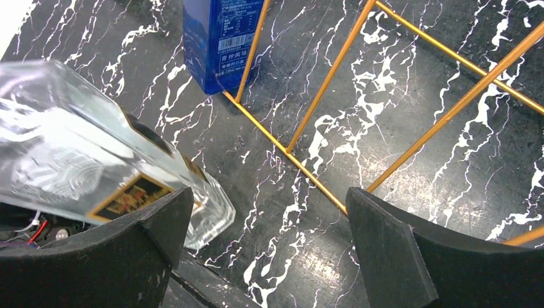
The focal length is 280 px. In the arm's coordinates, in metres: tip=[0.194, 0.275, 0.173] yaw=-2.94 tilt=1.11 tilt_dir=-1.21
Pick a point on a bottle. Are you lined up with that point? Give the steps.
Bottle: pixel (77, 154)
Where the gripper would land, going straight down: (308, 203)
Gap right in the picture ≈ -0.087 m
Gap up in the picture ≈ 0.018 m
Picture right, in the arm's axes = (cos(yaw), sin(yaw)) = (cos(-2.94), sin(-2.94)) = (-0.980, -0.200)
Picture up, in the arm's axes = (-sin(yaw), cos(yaw)) = (0.200, -0.980)
Move = gap right × picture right + gap up × picture up = -0.087 × (-0.980, -0.200) + 0.018 × (0.200, -0.980) = (0.089, 0.000) m
Target = tip + move = (0.194, 0.275) + (0.089, 0.000) = (0.283, 0.275) m
Length of the move = √(0.089² + 0.000²) = 0.089 m
Lined up (within 0.02 m)? 0.089 ≥ 0.02, so no
